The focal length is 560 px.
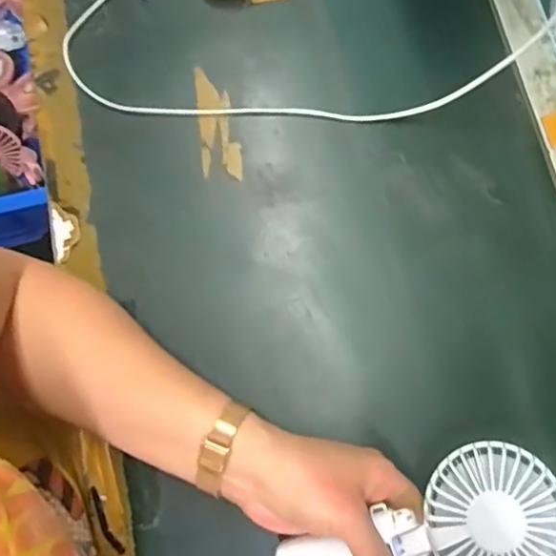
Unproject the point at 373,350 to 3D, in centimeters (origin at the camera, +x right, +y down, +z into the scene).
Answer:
(7.2, 5.4, 41.5)

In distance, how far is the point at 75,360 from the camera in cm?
37.1

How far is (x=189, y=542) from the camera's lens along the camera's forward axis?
0.405 meters

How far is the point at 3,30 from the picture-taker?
88.8 centimetres

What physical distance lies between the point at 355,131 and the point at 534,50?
0.171m

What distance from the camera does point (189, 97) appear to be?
1.547 ft

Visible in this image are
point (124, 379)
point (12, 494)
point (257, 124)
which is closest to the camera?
point (12, 494)

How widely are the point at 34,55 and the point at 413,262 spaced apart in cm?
36.4

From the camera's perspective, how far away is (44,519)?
29.6 cm

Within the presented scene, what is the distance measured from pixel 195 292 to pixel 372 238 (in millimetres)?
143

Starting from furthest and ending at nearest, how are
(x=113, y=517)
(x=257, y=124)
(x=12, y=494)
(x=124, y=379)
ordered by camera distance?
1. (x=257, y=124)
2. (x=113, y=517)
3. (x=124, y=379)
4. (x=12, y=494)

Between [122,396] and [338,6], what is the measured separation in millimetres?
361

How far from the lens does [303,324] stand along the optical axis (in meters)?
0.428

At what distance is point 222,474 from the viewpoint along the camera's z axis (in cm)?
34.8

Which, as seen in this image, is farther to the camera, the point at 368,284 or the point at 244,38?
the point at 244,38

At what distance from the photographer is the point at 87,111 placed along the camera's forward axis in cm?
48.3

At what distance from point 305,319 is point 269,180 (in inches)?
4.61

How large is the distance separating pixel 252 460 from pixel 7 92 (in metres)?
0.739

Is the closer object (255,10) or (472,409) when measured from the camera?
(472,409)

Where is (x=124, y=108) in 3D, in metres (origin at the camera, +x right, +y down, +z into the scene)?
(-0.125, -0.141, 0.478)

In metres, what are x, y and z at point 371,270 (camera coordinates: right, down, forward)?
(0.073, -0.006, 0.426)

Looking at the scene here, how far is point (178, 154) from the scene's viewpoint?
0.465 m

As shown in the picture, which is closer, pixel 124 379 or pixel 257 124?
pixel 124 379
